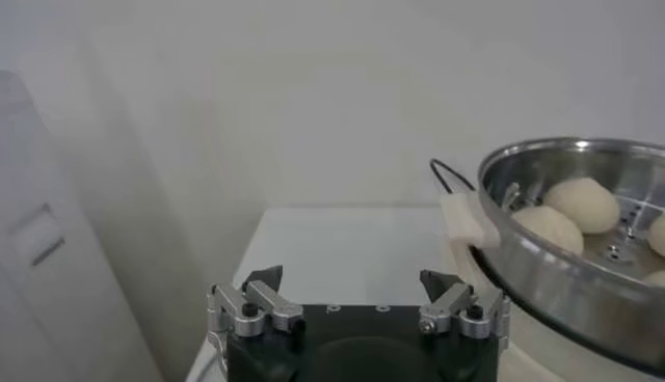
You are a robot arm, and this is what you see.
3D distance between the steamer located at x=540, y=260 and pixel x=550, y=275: 1.3 cm
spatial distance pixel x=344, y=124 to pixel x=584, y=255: 42.2 cm
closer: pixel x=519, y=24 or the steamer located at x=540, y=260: The steamer located at x=540, y=260
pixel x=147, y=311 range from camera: 91.8 cm
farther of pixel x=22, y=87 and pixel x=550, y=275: Pixel x=22, y=87
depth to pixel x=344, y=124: 63.7 cm
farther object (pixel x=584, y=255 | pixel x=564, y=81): Pixel x=564, y=81
